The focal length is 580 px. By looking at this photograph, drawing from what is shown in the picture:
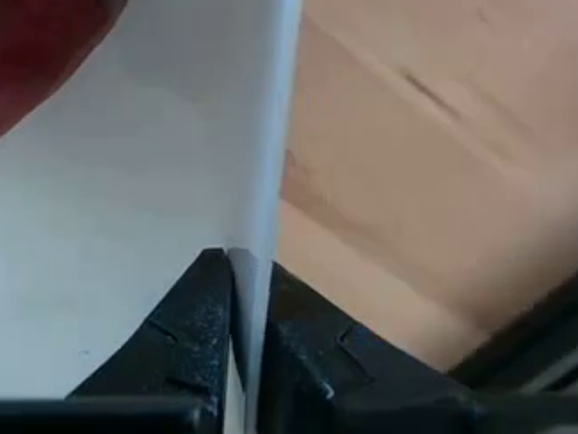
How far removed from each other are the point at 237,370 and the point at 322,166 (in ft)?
0.305

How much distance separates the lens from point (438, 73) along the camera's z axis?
167 millimetres

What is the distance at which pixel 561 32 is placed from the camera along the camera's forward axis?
0.542ft

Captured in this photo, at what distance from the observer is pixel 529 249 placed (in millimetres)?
211

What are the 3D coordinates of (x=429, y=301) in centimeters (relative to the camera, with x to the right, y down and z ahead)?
(4.8, 2.9, 21.8)

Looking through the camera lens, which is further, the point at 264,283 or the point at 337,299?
the point at 337,299

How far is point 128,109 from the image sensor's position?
15.3 centimetres

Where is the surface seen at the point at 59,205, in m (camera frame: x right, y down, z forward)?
(-0.069, -0.003, 0.165)

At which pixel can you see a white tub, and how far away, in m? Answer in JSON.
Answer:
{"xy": [32, 257], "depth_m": 0.173}

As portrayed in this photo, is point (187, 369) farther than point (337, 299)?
No

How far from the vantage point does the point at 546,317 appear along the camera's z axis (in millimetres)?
228

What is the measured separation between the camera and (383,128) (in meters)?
0.174

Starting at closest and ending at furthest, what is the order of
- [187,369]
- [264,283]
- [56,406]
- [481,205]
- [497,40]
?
[56,406] < [187,369] < [264,283] < [497,40] < [481,205]

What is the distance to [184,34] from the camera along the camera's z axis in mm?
145

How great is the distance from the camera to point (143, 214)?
172 mm

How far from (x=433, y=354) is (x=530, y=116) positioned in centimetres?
9.9

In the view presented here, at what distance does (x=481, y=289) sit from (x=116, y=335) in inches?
5.03

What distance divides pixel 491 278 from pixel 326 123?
8.8cm
